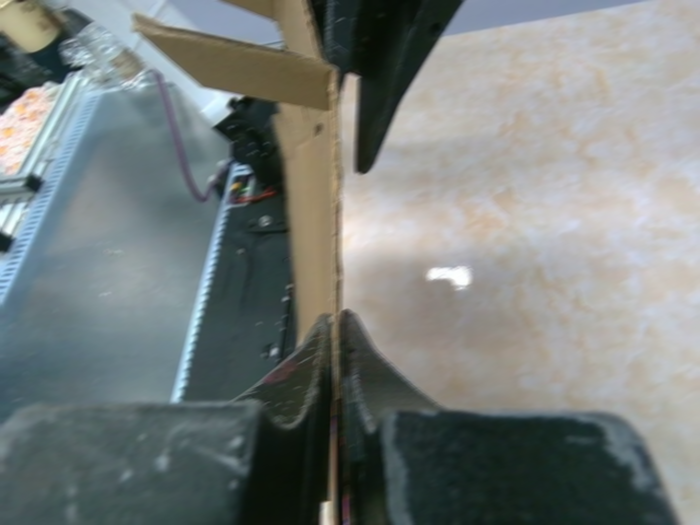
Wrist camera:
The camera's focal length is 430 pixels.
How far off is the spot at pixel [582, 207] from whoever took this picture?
Roughly 49 cm from the viewpoint.
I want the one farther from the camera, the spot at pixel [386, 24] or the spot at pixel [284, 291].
The spot at pixel [284, 291], it's more distant.
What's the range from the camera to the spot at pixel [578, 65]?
Estimated at 58 cm.
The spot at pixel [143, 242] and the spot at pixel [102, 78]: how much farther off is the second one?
Estimated 22 cm.
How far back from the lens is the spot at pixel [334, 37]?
About 20 cm from the camera.
